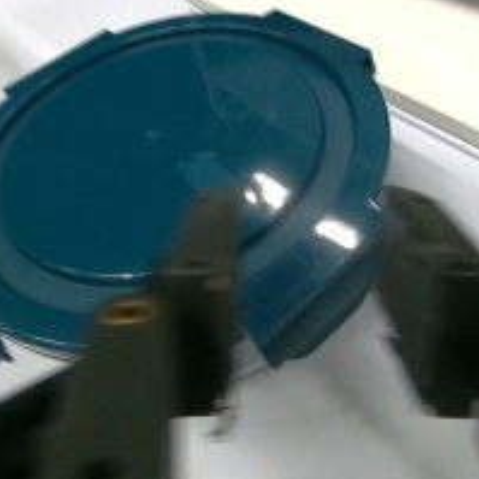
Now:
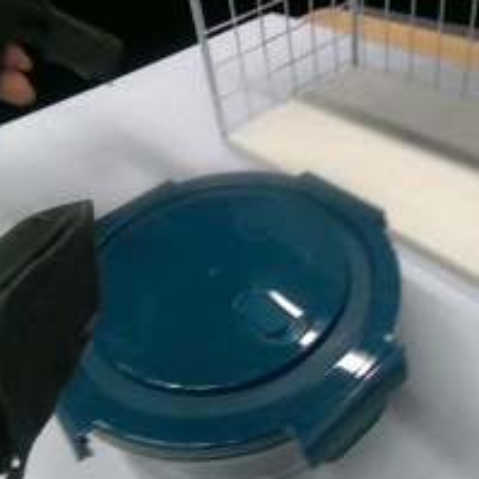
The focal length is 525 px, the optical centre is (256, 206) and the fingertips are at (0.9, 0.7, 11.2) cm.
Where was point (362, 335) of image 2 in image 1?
[336, 205]
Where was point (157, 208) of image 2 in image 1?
[87, 65]
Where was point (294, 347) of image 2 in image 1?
[251, 222]
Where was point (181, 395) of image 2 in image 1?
[106, 287]
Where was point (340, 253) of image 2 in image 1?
[314, 106]
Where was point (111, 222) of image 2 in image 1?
[29, 86]
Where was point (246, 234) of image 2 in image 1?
[196, 89]
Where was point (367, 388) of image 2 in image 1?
[341, 270]
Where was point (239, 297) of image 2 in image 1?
[182, 164]
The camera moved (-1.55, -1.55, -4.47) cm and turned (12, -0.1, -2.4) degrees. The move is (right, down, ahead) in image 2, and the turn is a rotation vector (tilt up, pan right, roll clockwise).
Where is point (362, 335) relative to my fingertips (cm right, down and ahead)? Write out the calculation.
In image 1: (336, 205)
Lens distortion: small
Corrected for the turn = (336, 205) rotated by (-12, 0.1, 2.4) degrees = (336, 320)
Shift in x = 336 - 362 = -26 px
Pixels from centre = 336 - 256 = 80 px
Depth = (focal length · move right - pixels from centre · move ahead) / shift = (525 · (-1.55) - 80 · (-4.47)) / (-26) = (-813.75 - (-357.6)) / (-26) = -456.15 / (-26) = 17.5 cm
Right of the camera = (x - centre x) · depth / focal length = (362 - 256) · 17.5 / 525 = 3.5 cm
Down from the camera = (y - centre y) · depth / focal length = (335 - 206) · 17.5 / 525 = 4.3 cm
From the fingertips = (right, down, depth) - fingertips = (3.5, 4.3, 17.5) - (0.9, 0.7, 11.2) = (2.6, 3.6, 6.3) cm
If I closed now, would that point be between the fingertips? no
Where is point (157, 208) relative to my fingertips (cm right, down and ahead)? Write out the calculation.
In image 1: (87, 65)
Lens distortion: small
Corrected for the turn = (87, 65) rotated by (-12, 0.1, 2.4) degrees = (97, 172)
Shift in x = 97 - 157 = -60 px
Pixels from centre = 97 - 256 = -159 px
Depth = (focal length · move right - pixels from centre · move ahead) / shift = (525 · (-1.55) - (-159) · (-4.47)) / (-60) = (-813.75 - 710.73) / (-60) = -1524.48 / (-60) = 25.4 cm
Right of the camera = (x - centre x) · depth / focal length = (157 - 256) · 25.4 / 525 = -4.8 cm
Down from the camera = (y - centre y) · depth / focal length = (208 - 206) · 25.4 / 525 = 0.1 cm
From the fingertips = (right, down, depth) - fingertips = (-4.8, 0.1, 25.4) - (0.9, 0.7, 11.2) = (-5.7, -0.6, 14.2) cm
If I closed now, would that point be between the fingertips? no
